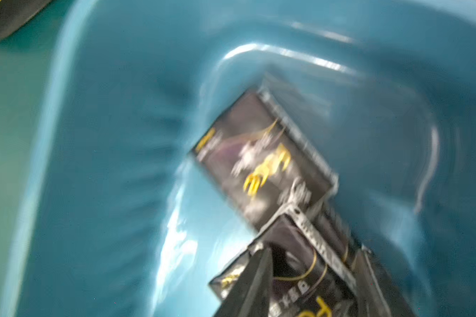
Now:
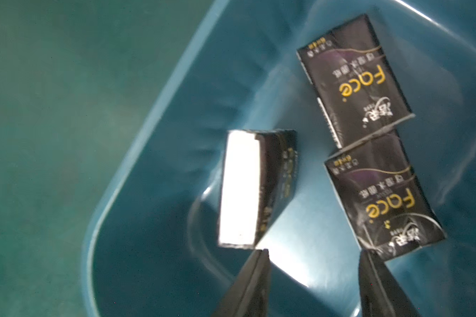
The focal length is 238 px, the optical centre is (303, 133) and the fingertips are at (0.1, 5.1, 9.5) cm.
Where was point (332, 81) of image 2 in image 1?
[233, 182]
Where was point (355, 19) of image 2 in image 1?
[242, 96]
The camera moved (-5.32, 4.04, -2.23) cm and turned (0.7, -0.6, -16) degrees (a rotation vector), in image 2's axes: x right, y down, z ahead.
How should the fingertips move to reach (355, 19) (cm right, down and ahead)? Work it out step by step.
In image 1: (242, 96)
Lens distortion: small
With the camera's turn undone = (242, 96) rotated by (-0.7, 0.6, 16) degrees = (257, 84)
Parallax in x = 257 - 355 = -98 px
Pixels from centre = 257 - 303 = -46 px
Depth = (focal length · move right - pixels from centre · move ahead) / parallax = (238 · (-5.32) - (-46) · (-2.23)) / (-98) = (-1266.16 - 102.58) / (-98) = -1368.74 / (-98) = 14.0 cm
Right of the camera ≈ 3.0 cm
Down from the camera ≈ -6.2 cm
Offset = (right, down, depth) - fingertips = (3.0, -6.2, 14.0) - (0.1, 5.1, 9.5) = (2.9, -11.3, 4.5) cm
Would closing now pinch that exact spot? no
